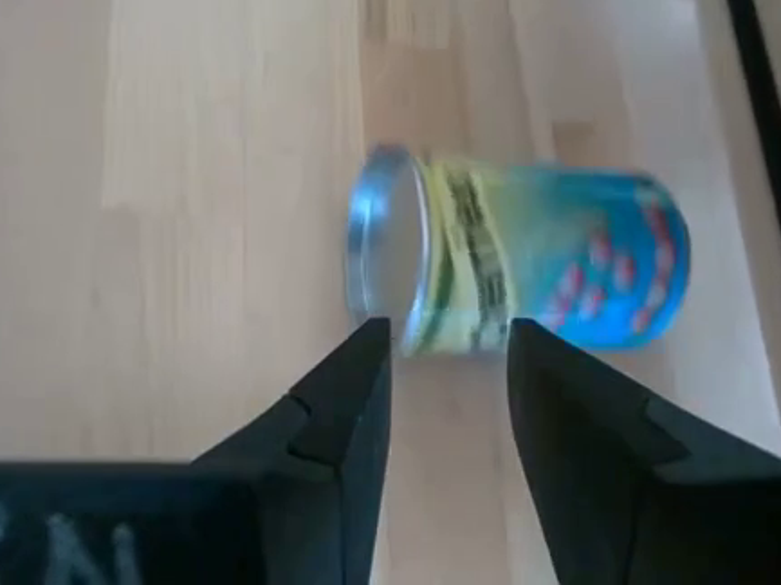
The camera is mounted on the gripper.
Left of the end effector or right of it, where's the toppled blue can located at 536,260?

Right

In gripper-forward terms, how far away is the toppled blue can located at 536,260 from the tips?

5.4 centimetres

